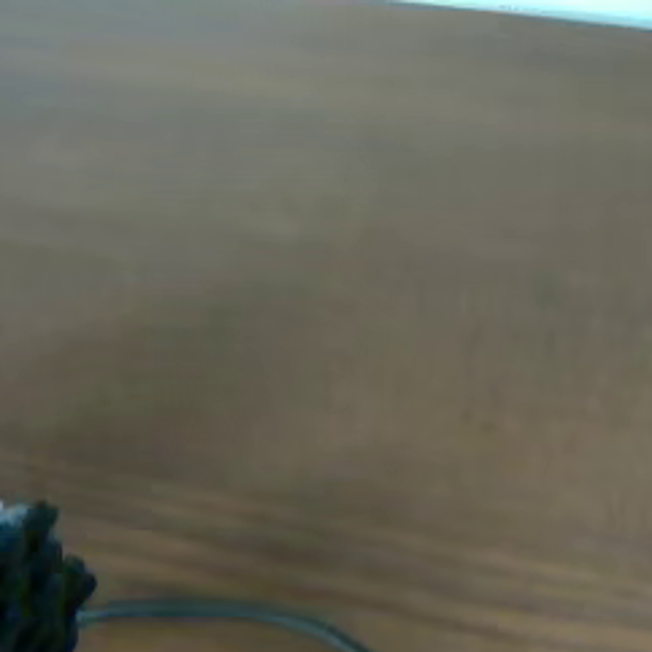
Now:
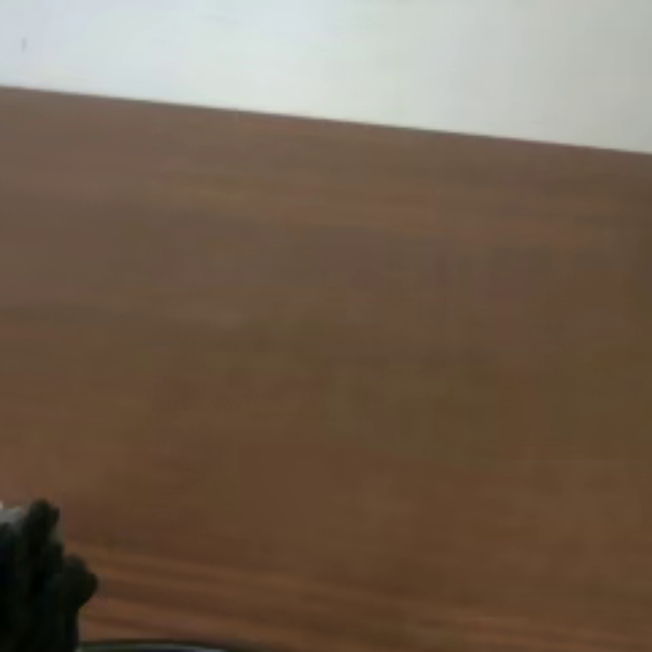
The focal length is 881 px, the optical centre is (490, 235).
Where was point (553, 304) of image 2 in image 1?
[626, 215]
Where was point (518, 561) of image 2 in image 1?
[581, 508]
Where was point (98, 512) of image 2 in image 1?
[157, 443]
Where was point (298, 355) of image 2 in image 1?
[357, 272]
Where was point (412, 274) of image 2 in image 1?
[477, 180]
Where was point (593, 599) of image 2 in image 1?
out of view
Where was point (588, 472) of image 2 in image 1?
out of view
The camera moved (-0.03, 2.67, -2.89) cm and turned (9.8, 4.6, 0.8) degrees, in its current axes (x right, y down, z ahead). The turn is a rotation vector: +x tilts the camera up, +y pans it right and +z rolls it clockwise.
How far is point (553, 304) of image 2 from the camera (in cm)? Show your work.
In image 1: (626, 215)
Lens distortion: small
Corrected for the turn = (626, 215) rotated by (-9.8, -4.6, -0.8) degrees = (556, 365)
Disparity in y = 365 - 304 = 61 px
Pixels from centre = 365 - 235 = 130 px
Depth = (focal length × move down - pixels from centre × move ahead) / disparity = (881 × 2.67 - 130 × (-2.89)) / 61 = (2352.27 - (-375.7)) / 61 = 2727.97 / 61 = 44.7 cm
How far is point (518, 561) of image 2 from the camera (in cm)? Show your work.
In image 1: (581, 508)
Lens distortion: small
Corrected for the turn = (581, 508) rotated by (-9.8, -4.6, -0.8) degrees = (519, 681)
Disparity in y = 681 - 561 = 120 px
Pixels from centre = 681 - 235 = 446 px
Depth = (focal length × move down - pixels from centre × move ahead) / disparity = (881 × 2.67 - 446 × (-2.89)) / 120 = (2352.27 - (-1288.94)) / 120 = 3641.21 / 120 = 30.3 cm
